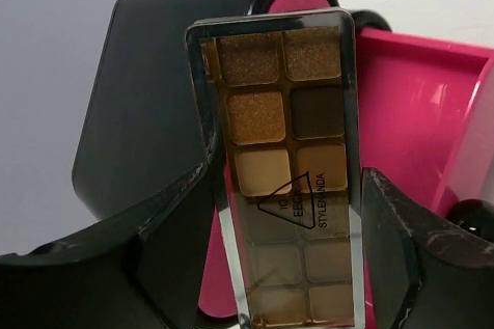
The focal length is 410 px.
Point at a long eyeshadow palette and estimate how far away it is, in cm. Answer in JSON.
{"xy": [279, 73], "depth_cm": 12.9}
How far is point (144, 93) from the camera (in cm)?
25.7
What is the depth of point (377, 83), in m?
0.261
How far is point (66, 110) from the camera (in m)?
0.507
